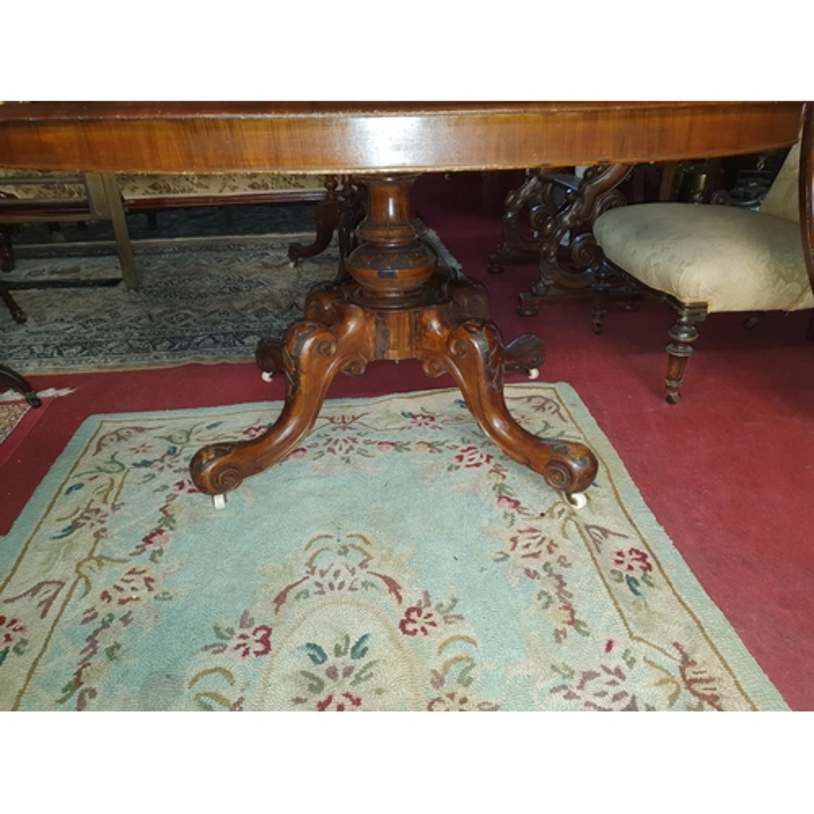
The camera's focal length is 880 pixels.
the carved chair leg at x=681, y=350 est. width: 0.2 feet
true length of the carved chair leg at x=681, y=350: 0.8 feet
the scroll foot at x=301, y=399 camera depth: 6.0 feet
